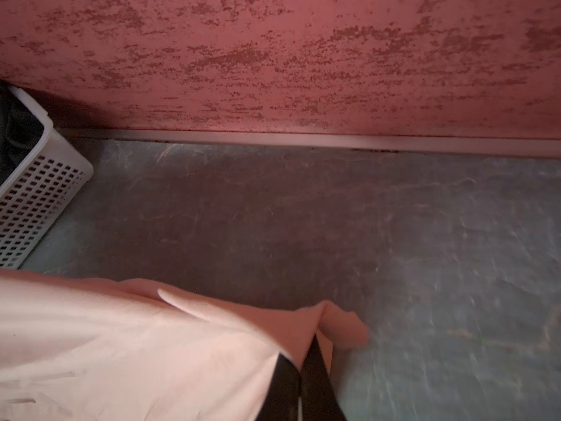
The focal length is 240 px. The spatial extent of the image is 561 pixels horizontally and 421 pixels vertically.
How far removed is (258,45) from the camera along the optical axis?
0.248m

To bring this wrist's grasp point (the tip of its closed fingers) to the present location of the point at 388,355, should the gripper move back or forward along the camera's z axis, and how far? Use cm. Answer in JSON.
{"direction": "forward", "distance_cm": 14.2}

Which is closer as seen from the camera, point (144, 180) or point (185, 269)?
point (185, 269)

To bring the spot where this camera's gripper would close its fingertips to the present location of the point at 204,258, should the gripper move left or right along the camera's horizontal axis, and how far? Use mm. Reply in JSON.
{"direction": "left", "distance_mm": 112}

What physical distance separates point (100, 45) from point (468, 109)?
45.7 cm

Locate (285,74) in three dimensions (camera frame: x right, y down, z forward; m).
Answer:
(0.007, -0.150, 0.274)

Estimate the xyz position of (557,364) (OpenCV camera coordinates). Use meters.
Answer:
(0.240, 0.125, 0.193)

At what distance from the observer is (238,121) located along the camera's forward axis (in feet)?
1.304

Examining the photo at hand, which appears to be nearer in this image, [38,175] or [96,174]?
[38,175]

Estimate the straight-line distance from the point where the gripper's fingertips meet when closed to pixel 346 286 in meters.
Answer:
0.193

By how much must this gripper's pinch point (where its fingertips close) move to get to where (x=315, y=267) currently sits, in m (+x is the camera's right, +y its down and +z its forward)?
(0.039, 0.017, 0.194)

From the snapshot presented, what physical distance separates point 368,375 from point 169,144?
45.6 cm

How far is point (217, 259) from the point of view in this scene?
0.340 meters

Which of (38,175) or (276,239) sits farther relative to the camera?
(38,175)

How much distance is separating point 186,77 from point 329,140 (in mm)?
211

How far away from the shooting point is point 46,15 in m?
0.292

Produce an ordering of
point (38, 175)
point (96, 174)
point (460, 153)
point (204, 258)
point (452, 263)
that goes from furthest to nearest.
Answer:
1. point (96, 174)
2. point (38, 175)
3. point (204, 258)
4. point (460, 153)
5. point (452, 263)

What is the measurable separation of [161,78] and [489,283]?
0.465 metres

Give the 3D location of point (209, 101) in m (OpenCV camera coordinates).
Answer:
(-0.107, -0.156, 0.365)

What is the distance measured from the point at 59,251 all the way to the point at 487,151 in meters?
0.685

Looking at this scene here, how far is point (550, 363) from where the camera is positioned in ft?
0.637

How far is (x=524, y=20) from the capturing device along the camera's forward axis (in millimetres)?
164

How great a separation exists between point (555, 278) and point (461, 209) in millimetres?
94

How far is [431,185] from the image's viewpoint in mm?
271

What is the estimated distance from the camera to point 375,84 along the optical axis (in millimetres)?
252

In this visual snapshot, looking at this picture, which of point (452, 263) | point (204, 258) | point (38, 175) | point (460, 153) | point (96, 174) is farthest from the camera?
point (96, 174)

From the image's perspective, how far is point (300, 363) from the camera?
0.072m
